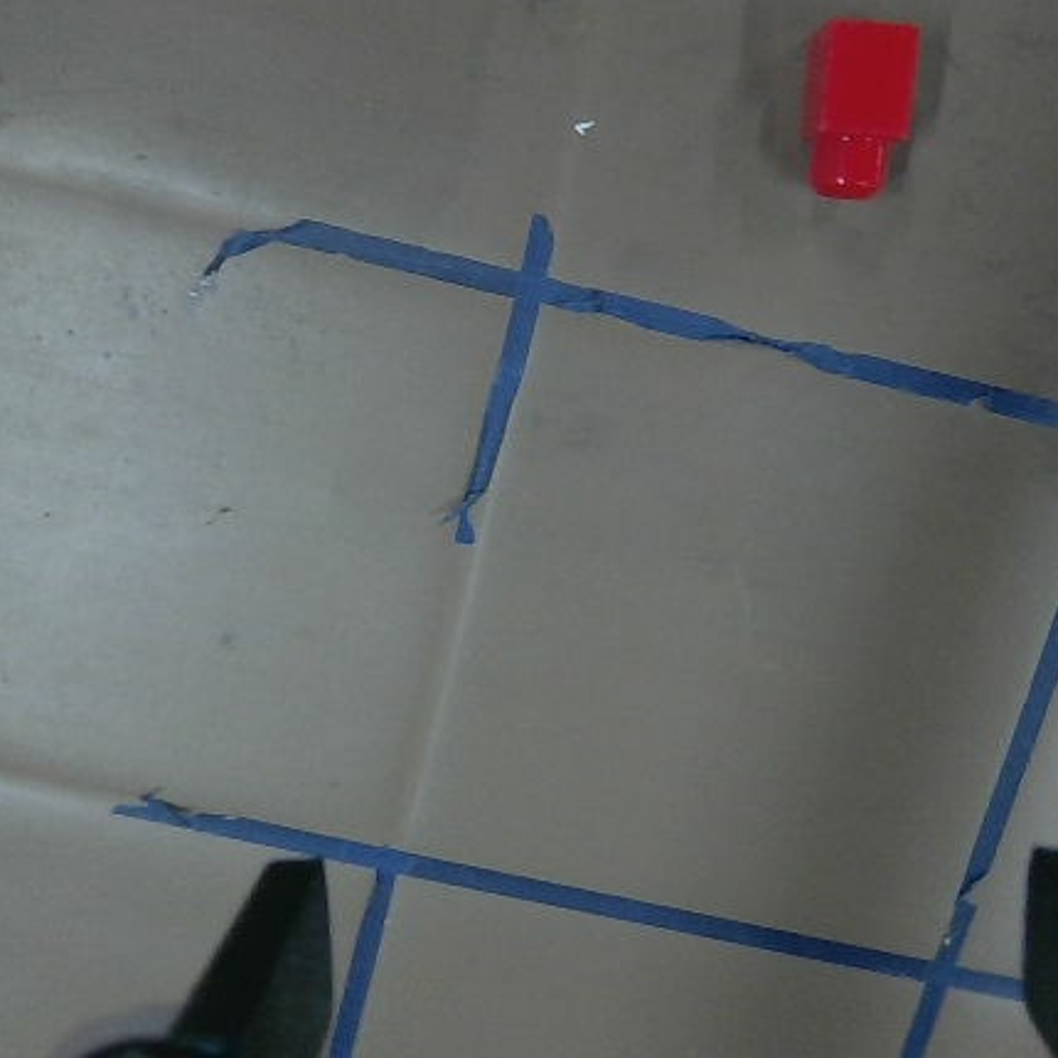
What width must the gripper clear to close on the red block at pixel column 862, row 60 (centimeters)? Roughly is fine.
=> 4
